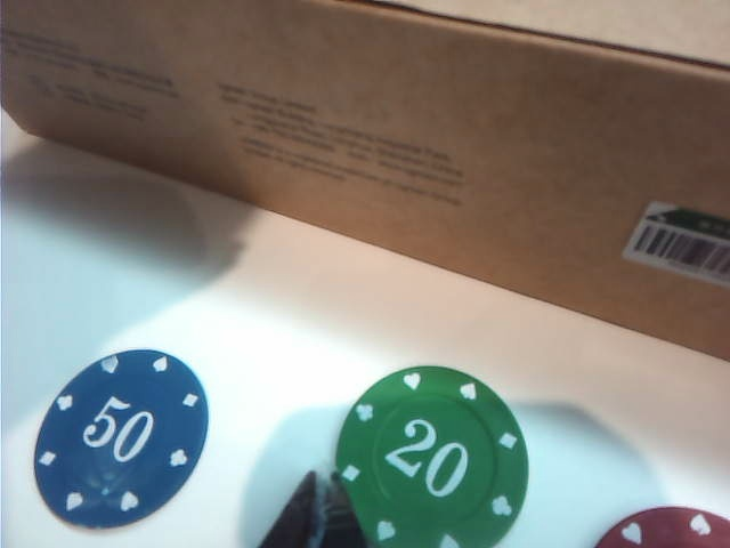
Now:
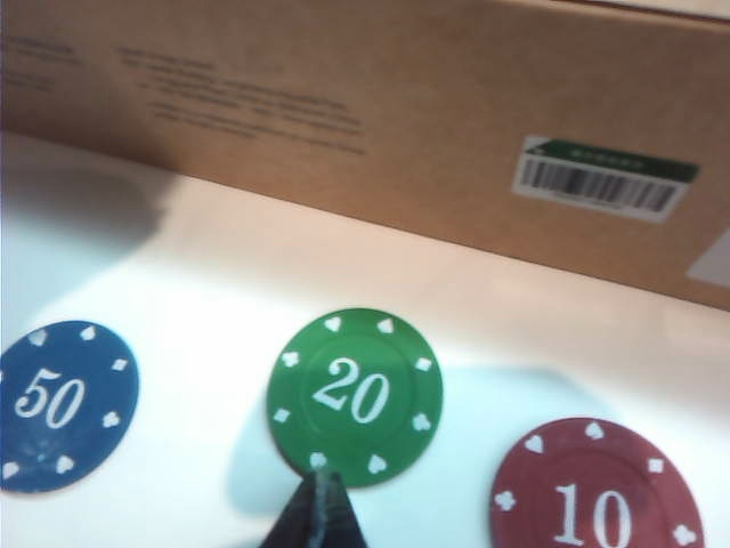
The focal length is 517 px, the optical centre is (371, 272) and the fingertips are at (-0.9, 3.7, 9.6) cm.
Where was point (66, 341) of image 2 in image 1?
[138, 371]
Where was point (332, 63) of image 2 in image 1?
[445, 113]
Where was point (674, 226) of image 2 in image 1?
out of view
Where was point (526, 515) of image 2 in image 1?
out of view
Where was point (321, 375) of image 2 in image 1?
[395, 435]
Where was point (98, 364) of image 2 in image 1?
[169, 398]
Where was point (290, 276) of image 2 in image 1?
[368, 323]
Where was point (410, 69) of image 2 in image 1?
[531, 124]
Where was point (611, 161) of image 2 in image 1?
out of view
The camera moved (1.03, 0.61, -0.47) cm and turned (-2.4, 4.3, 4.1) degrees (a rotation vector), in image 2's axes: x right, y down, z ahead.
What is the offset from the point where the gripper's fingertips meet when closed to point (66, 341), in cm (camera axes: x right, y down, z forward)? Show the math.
In image 1: (138, 371)
Lens distortion: small
With the camera's turn undone = (138, 371) rotated by (2.4, -4.3, -4.1) degrees = (99, 370)
Shift in x = 99 − 66 = 33 px
Pixels from centre = 99 − 371 = -272 px
Depth = (focal length × move right − pixels from centre × move ahead) ÷ shift = (517 × 1.03 − (-272) × (-0.47)) ÷ 33 = (532.51 − 127.84) ÷ 33 = 404.67 ÷ 33 = 12.3 cm
Right of the camera = (x − centre x) × depth ÷ focal length = (66 − 371) × 12.3 ÷ 517 = -7.3 cm
Down from the camera = (y − centre y) × depth ÷ focal length = (341 − 272) × 12.3 ÷ 517 = 1.6 cm
From the fingertips = (right, down, depth) − fingertips = (-7.3, 1.6, 12.3) − (-0.9, 3.7, 9.6) = (-6.4, -2.1, 2.7) cm
Between the fingers? no
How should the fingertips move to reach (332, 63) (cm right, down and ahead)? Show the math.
In image 1: (445, 113)
Lens distortion: small
With the camera's turn undone = (445, 113) rotated by (2.4, -4.3, -4.1) degrees = (394, 87)
Shift in x = 394 − 332 = 62 px
Pixels from centre = 394 − 371 = 23 px
Depth = (focal length × move right − pixels from centre × move ahead) ÷ shift = (517 × 1.03 − 23 × (-0.47)) ÷ 62 = (532.51 − (-10.81)) ÷ 62 = 543.32 ÷ 62 = 8.8 cm
Right of the camera = (x − centre x) × depth ÷ focal length = (332 − 371) × 8.8 ÷ 517 = -0.7 cm
Down from the camera = (y − centre y) × depth ÷ focal length = (63 − 272) × 8.8 ÷ 517 = -3.6 cm
From the fingertips = (right, down, depth) − fingertips = (-0.7, -3.6, 8.8) − (-0.9, 3.7, 9.6) = (0.2, -7.3, -0.8) cm
Between the fingers? no
